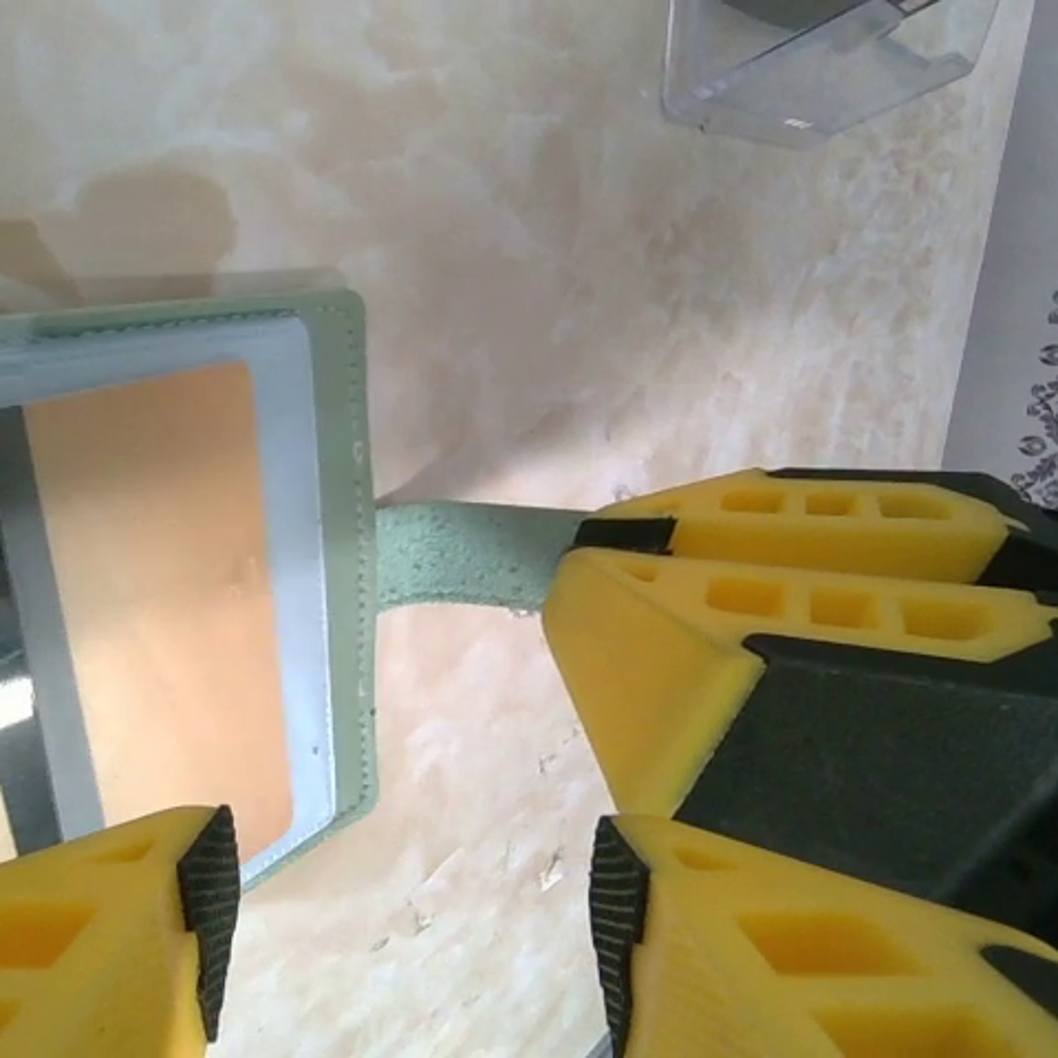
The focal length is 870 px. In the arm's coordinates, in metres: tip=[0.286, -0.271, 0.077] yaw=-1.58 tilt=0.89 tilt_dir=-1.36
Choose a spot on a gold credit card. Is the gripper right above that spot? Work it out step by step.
Gold credit card: at (73, 541)
Spot straight below the gripper: (127, 699)
Gap right in the image ≈ -0.006 m
Gap up in the image ≈ 0.026 m
Image right, in the arm's axes = (cos(yaw), sin(yaw)) = (cos(-1.58), sin(-1.58)) = (-0.009, -1.000)
Image up, in the arm's axes = (-sin(yaw), cos(yaw)) = (1.000, -0.009)
Move = gap right × image right + gap up × image up = -0.006 × (-0.009, -1.000) + 0.026 × (1.000, -0.009) = (0.026, 0.006) m
Goal = tip + move = (0.286, -0.271) + (0.026, 0.006) = (0.312, -0.265) m
Distance to move = √(0.026² + 0.006²) = 0.027 m
Lined up (within 0.02 m)? 0.027 ≥ 0.02, so no
